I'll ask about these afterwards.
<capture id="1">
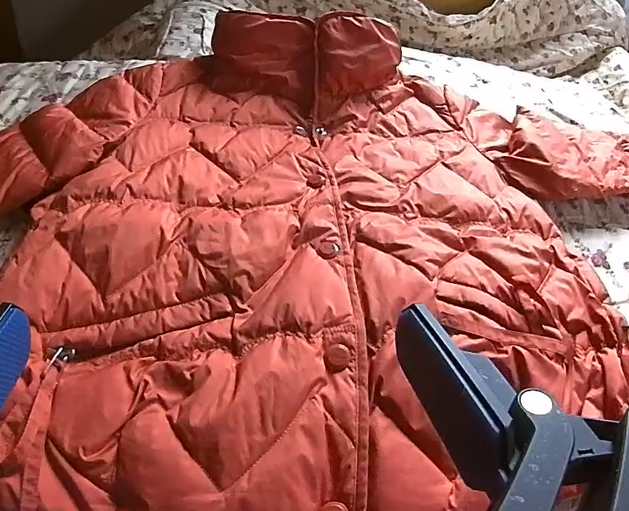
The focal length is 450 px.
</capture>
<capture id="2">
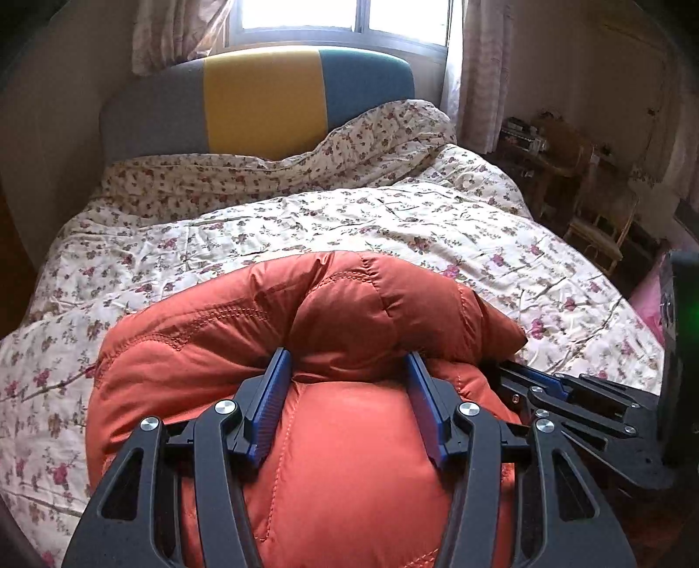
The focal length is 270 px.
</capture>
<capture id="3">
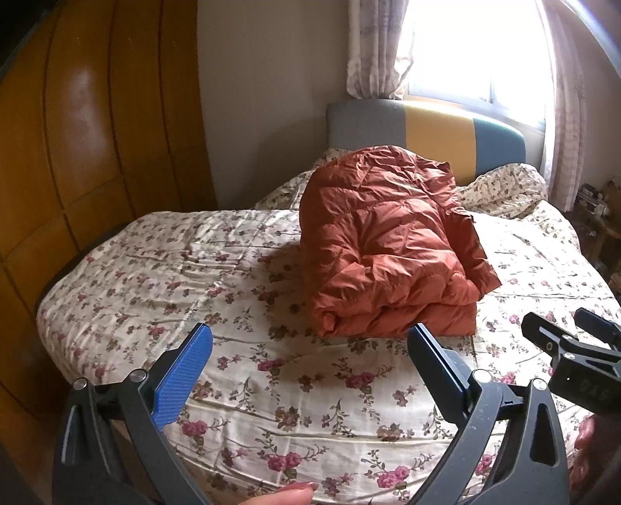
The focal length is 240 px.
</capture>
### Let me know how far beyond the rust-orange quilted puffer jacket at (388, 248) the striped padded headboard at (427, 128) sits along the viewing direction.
661 millimetres.

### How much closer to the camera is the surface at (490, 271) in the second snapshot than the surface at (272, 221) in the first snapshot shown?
68 millimetres.

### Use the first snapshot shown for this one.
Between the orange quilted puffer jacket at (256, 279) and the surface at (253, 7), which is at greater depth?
The surface at (253, 7).

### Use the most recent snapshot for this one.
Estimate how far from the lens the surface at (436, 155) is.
959 millimetres.

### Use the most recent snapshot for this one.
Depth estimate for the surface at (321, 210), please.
317 millimetres.

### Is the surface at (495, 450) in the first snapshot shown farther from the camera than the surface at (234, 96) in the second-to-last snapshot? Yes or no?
No.

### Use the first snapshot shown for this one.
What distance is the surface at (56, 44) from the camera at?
1496 millimetres.

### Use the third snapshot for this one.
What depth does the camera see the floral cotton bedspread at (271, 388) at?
229 millimetres.

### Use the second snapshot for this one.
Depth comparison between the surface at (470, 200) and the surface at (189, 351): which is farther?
The surface at (470, 200).

